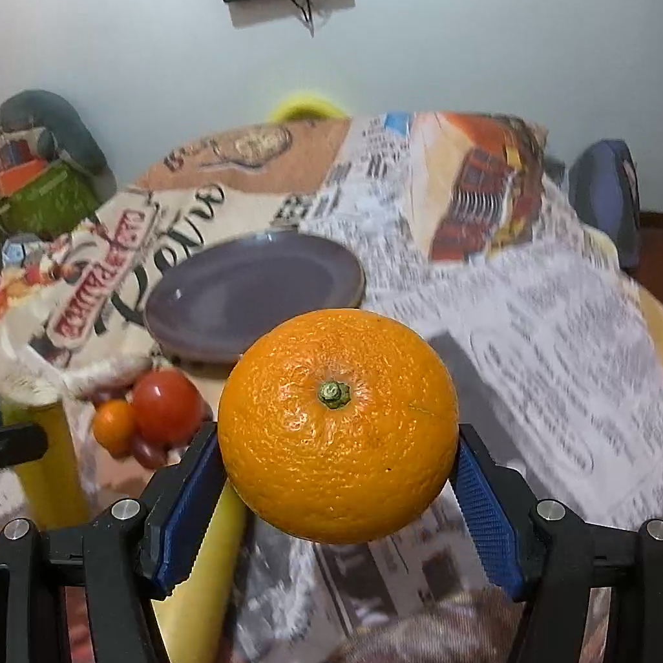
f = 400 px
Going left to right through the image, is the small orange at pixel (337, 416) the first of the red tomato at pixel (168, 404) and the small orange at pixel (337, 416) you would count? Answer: no
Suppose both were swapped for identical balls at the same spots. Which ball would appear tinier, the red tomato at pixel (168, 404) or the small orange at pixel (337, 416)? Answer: the red tomato
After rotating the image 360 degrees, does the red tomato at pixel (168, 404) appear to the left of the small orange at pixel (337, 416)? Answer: yes
